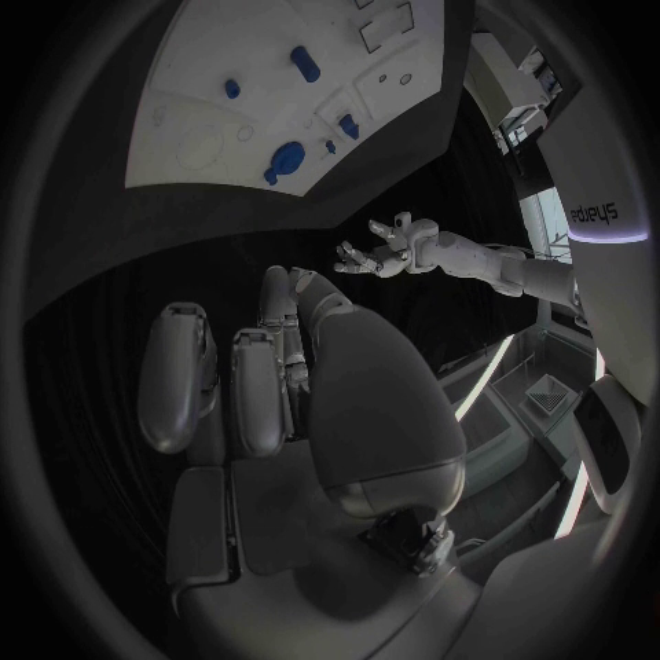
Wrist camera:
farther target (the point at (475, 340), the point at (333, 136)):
The point at (475, 340)
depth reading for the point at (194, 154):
6 inches
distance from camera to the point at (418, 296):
45 inches
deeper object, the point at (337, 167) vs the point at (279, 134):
The point at (337, 167)
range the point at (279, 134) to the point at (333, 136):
4 inches
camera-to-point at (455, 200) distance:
40 inches
